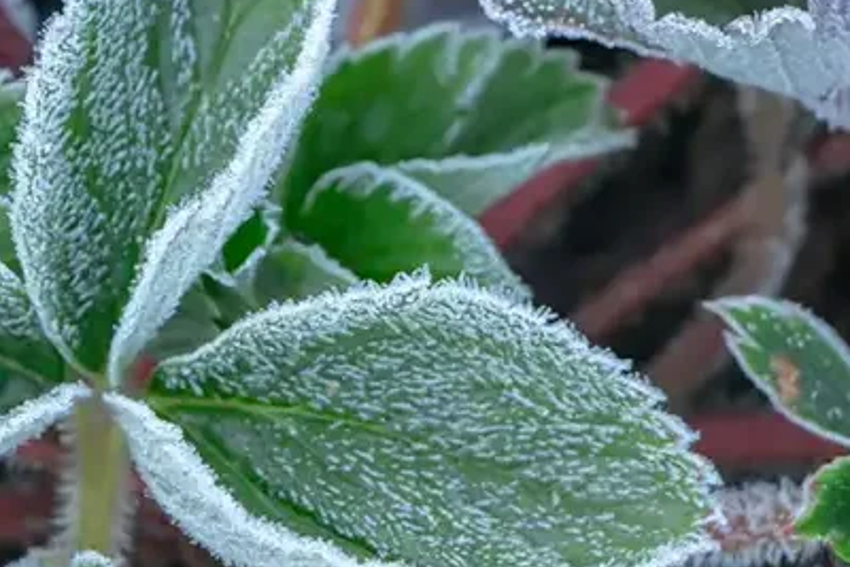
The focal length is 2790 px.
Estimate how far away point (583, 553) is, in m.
0.239
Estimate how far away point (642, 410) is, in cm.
24.0
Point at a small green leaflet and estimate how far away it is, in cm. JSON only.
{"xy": [421, 457], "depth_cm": 24.5}
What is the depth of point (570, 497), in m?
0.242
